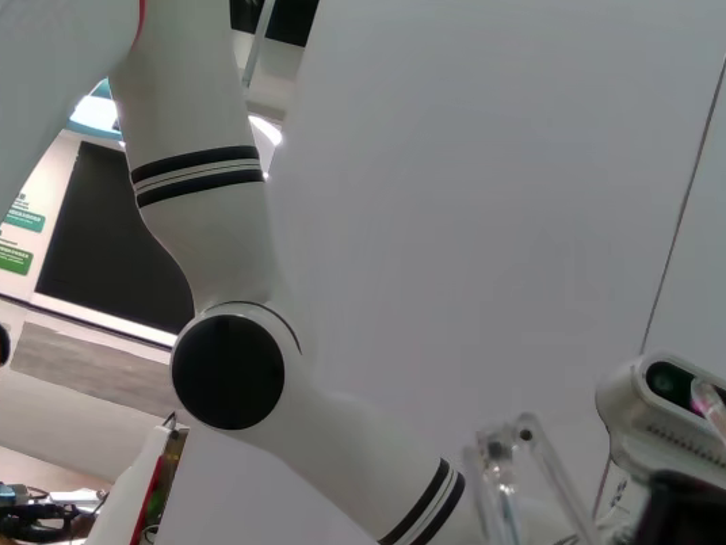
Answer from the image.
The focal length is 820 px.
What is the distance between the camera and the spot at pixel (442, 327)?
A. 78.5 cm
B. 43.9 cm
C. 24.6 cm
A.
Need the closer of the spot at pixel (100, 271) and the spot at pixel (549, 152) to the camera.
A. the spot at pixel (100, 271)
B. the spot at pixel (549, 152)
B.
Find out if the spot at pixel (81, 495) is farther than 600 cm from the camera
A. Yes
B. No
B.
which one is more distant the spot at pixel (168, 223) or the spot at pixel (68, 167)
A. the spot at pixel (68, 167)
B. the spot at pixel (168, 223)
A.
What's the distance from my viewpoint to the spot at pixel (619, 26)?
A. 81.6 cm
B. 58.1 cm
A.
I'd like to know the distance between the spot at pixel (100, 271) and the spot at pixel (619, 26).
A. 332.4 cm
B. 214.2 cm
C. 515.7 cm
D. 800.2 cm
A.
